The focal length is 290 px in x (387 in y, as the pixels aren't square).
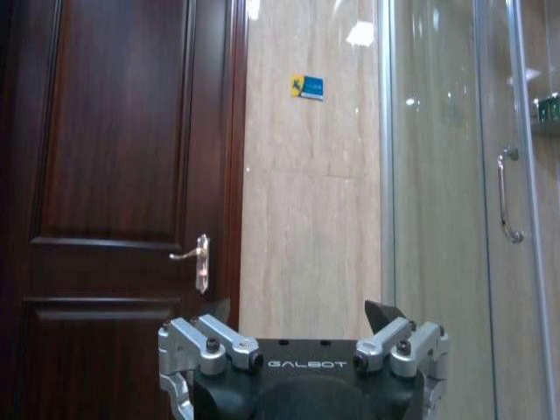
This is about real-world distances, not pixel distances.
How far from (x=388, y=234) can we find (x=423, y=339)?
2.965ft

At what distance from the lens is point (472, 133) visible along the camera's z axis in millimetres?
721

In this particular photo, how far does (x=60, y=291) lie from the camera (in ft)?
2.814

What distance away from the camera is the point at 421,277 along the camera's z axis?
935mm

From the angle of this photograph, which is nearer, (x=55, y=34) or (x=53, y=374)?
(x=53, y=374)

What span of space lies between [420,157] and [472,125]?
0.284 m

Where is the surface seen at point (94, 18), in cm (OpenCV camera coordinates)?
(-65.3, -48.8, 96.8)

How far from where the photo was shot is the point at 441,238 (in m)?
0.820

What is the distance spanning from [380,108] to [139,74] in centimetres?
86.6

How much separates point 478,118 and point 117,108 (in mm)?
1071

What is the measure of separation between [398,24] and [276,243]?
2.576 feet

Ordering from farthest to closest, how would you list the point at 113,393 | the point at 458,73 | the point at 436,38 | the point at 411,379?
the point at 436,38
the point at 113,393
the point at 458,73
the point at 411,379

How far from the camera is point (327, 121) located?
39.98 inches

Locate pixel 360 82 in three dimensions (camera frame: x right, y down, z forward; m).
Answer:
(0.282, -0.356, 1.064)

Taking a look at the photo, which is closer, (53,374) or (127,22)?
(53,374)

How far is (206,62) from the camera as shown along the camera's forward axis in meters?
1.037

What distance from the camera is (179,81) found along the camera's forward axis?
100.9 cm

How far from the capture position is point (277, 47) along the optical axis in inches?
39.53

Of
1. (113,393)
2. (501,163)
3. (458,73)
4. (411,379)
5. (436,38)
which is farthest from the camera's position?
(436,38)

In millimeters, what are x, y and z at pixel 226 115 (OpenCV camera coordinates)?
(-195, -233, 943)

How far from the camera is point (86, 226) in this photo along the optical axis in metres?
0.892

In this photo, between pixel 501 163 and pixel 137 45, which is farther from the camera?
pixel 137 45

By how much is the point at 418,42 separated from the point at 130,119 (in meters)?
1.032
